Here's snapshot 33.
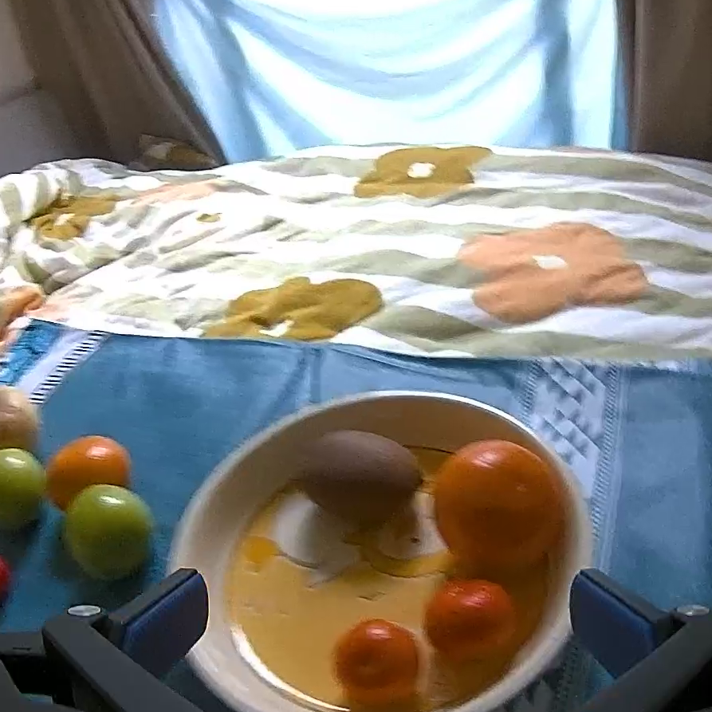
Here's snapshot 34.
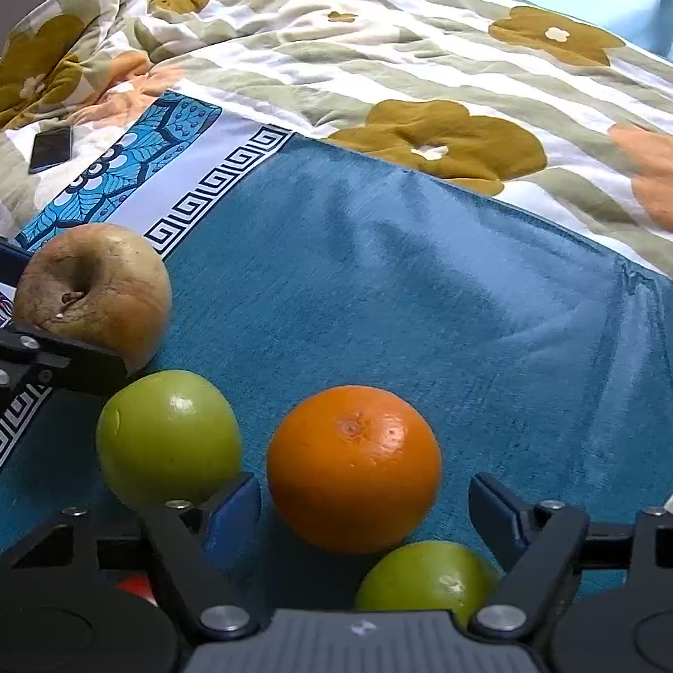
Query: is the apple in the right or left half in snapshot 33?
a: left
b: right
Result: a
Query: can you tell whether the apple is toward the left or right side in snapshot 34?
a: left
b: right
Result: a
